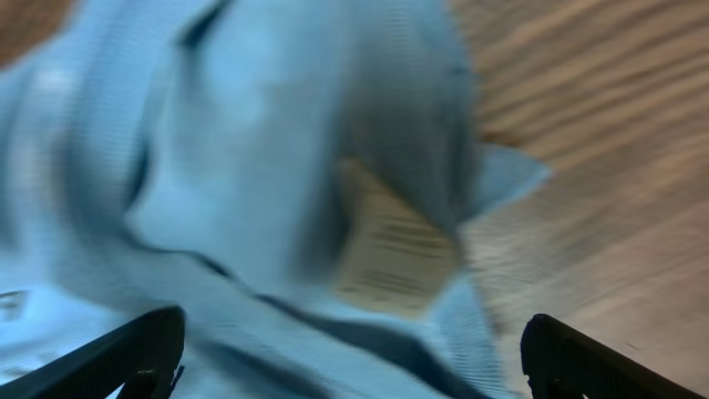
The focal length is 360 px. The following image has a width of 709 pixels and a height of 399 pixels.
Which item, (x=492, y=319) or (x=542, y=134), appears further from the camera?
(x=492, y=319)

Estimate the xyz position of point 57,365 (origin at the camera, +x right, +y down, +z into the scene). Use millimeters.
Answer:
(-52, 29, 62)

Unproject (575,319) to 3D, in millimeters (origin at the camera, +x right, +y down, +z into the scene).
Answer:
(89, 48, 144)

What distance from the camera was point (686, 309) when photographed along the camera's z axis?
13.8 centimetres

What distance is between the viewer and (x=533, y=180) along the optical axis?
0.130 m

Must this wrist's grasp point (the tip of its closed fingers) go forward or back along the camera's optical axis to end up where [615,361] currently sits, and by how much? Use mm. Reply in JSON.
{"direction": "back", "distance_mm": 29}

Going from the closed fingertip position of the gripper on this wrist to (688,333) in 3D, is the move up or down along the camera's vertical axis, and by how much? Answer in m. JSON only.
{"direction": "down", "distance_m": 0.019}

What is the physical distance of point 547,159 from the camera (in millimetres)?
127

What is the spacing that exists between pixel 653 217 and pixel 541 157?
0.047 meters

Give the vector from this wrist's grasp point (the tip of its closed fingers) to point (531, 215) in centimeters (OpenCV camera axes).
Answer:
(6.6, -2.8, 3.8)

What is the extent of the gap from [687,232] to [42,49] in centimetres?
24.4

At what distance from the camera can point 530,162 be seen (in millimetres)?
128

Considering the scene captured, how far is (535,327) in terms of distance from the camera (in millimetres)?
91

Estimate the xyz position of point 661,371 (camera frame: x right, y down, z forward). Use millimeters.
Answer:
(126, 71, 147)

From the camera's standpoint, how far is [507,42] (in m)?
0.117

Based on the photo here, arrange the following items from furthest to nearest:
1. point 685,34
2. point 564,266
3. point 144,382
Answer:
point 564,266 > point 685,34 > point 144,382

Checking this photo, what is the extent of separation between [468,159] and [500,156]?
11 mm

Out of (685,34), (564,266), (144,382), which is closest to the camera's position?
(144,382)

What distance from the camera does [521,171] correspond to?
12.9cm

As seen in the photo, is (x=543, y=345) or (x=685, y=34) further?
(x=685, y=34)

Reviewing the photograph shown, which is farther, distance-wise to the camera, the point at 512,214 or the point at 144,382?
the point at 512,214

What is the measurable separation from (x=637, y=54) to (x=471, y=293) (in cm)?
9.9

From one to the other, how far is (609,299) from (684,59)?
0.088m

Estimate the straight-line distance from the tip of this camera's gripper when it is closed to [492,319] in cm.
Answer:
7.9

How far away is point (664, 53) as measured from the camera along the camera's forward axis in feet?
0.372

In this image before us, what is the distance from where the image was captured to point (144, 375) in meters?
0.081
